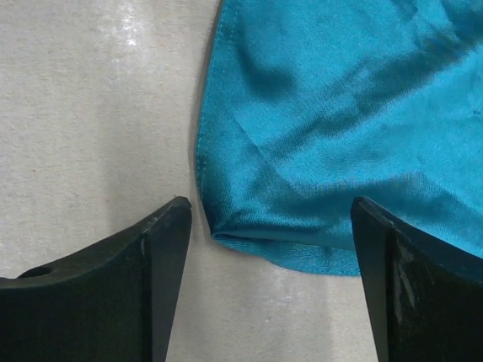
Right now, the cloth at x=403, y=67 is 105 millimetres from the gripper tips.
